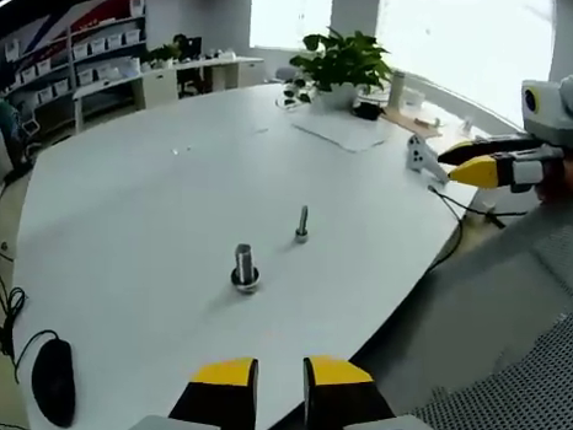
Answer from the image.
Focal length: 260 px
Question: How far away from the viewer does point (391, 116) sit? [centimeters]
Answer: 106.6 centimetres

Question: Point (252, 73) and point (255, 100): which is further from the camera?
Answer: point (252, 73)

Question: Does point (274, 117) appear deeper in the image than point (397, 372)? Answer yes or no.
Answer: yes

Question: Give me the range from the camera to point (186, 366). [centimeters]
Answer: 22.9 centimetres

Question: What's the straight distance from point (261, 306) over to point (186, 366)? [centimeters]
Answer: 11.6 centimetres

